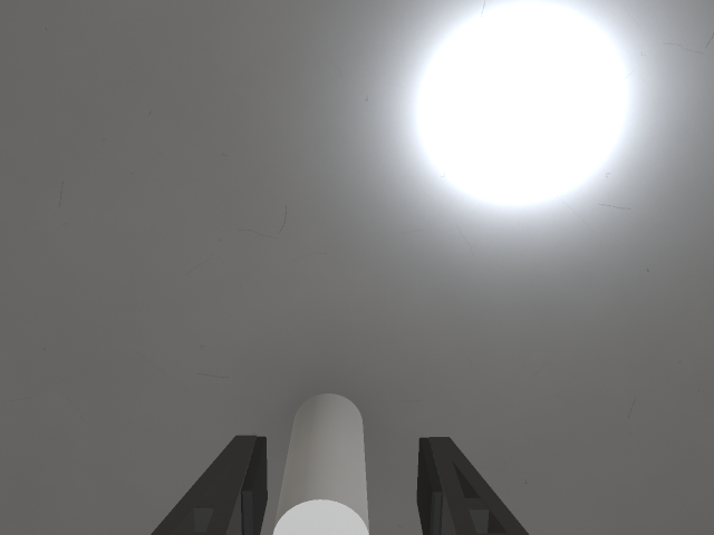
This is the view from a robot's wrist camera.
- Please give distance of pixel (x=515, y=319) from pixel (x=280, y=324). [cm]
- 8.7cm.
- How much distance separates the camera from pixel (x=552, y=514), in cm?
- 23.9cm.
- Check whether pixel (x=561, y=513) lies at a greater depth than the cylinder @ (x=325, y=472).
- Yep.
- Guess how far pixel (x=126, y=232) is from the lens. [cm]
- 21.2cm.
